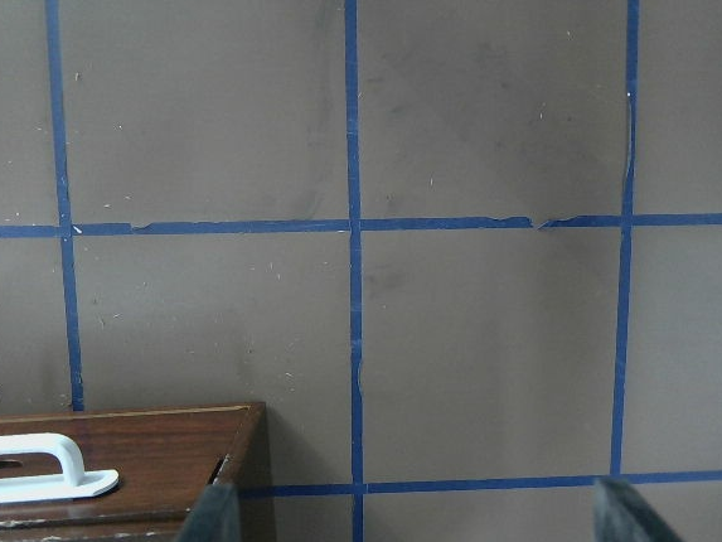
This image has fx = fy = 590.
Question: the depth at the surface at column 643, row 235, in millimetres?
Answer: Approx. 507 mm

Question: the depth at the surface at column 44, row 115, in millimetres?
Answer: Approx. 483 mm

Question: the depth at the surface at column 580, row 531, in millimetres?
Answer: Approx. 534 mm

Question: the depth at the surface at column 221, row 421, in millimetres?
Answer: Approx. 468 mm

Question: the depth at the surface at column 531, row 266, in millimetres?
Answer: Approx. 507 mm

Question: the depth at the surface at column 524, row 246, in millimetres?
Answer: Approx. 505 mm

